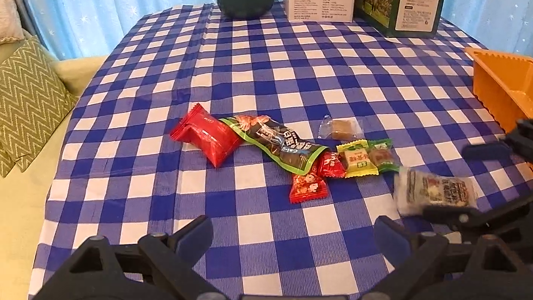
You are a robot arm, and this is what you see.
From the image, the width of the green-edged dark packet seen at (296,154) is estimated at 3.0 cm.
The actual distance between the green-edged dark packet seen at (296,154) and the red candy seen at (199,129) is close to 9.8 cm.
